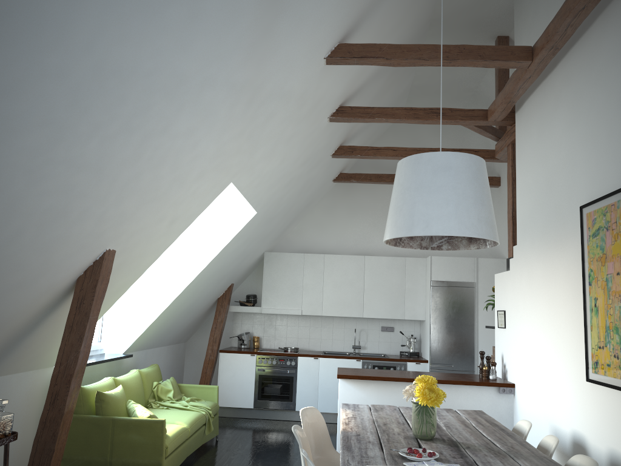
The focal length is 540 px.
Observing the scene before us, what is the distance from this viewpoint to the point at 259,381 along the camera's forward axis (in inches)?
295

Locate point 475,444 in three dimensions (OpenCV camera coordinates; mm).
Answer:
(957, 1224, 3114)

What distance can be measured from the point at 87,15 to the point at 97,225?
61.9 inches

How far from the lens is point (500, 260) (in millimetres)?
7558

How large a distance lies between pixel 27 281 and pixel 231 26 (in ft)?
6.16

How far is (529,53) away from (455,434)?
9.44ft

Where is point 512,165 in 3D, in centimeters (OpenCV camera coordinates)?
(208, -69, 555)

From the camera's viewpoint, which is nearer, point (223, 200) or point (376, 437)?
point (376, 437)

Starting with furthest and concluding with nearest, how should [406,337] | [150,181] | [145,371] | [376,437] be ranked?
[406,337], [145,371], [150,181], [376,437]

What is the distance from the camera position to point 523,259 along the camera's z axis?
498 centimetres

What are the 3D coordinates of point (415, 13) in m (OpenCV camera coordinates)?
(1.04, -2.18, 5.33)

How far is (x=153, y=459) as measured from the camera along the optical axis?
4.21 m

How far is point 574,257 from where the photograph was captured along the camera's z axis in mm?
3871

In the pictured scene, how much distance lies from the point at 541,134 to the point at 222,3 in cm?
312

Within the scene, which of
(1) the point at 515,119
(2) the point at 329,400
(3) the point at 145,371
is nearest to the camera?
(1) the point at 515,119

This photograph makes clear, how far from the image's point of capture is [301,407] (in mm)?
7412

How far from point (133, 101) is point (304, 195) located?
476 centimetres

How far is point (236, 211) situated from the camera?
606cm

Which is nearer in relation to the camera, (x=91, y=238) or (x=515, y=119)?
(x=91, y=238)

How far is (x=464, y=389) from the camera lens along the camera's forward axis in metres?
5.15

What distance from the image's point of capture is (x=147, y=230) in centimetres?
398

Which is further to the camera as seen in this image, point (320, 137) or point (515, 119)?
point (320, 137)

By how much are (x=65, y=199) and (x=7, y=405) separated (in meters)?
2.01
